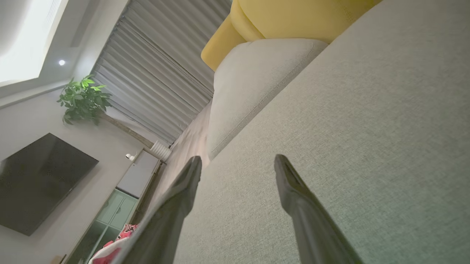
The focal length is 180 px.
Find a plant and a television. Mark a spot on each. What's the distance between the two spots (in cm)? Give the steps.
Plant: at (83, 100), depth ≈ 275.1 cm
Television: at (36, 183), depth ≈ 188.5 cm
Difference in the image plane ≈ 113.7 cm
Depth difference = 275.1 − 188.5 = 86.6 cm
Total distance = √(difference in the image plane² + depth difference²) = √(113.7² + 86.6²) = 142.9 cm
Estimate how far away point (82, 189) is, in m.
2.295
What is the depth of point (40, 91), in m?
2.667
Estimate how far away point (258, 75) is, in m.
0.657
